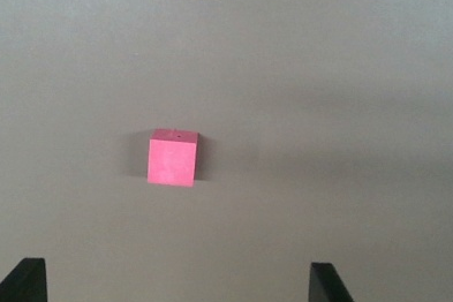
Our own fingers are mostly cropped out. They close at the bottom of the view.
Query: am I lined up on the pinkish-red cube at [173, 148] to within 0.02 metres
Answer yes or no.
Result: No.
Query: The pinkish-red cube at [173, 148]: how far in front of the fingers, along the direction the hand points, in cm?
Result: Approx. 40.8 centimetres.
